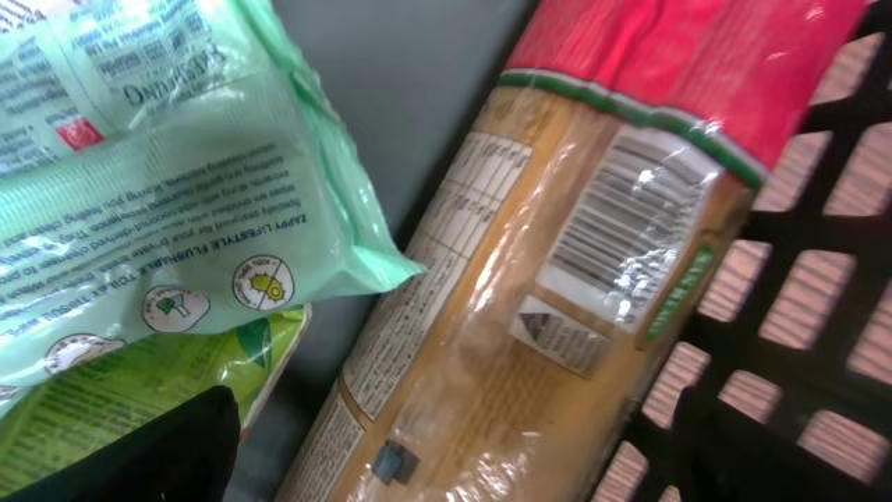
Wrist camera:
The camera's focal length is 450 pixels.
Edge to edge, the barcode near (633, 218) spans 2.7 cm.
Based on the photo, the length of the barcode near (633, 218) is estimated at 3.9 cm.
